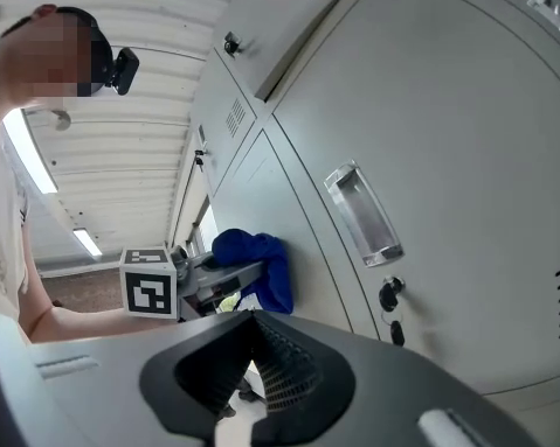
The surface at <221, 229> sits 44.0 cm from the camera.
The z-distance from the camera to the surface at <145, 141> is 152.7 cm.
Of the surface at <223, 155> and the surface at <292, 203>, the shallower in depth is the surface at <292, 203>.
